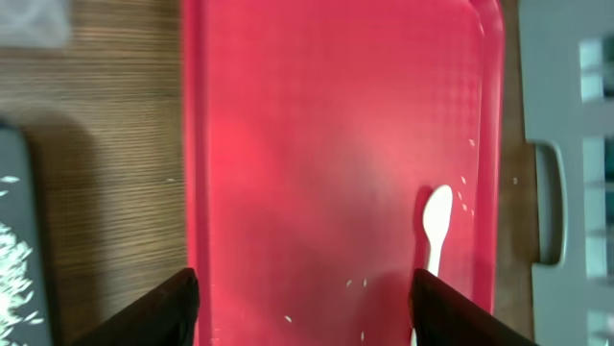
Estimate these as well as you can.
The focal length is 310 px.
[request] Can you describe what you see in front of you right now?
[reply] A red tray with raised edges sits on a brown wooden surface, with a white spoon-like utensil lying in it near the right side. A grey plastic container with openings is on the right, and a dark object with a white pattern is on the left. My two dark gripper fingers show at the bottom of the view.
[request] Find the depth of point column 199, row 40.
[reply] Its depth is about 201 mm.
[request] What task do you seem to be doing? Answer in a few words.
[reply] Probably picking up or placing a spoon
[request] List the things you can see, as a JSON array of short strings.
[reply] ["red tray", "white spoon-like utensil", "grey plastic container with openings", "dark object with white pattern", "pale object in the top left corner", "wooden surface", "dark gripper fingers"]
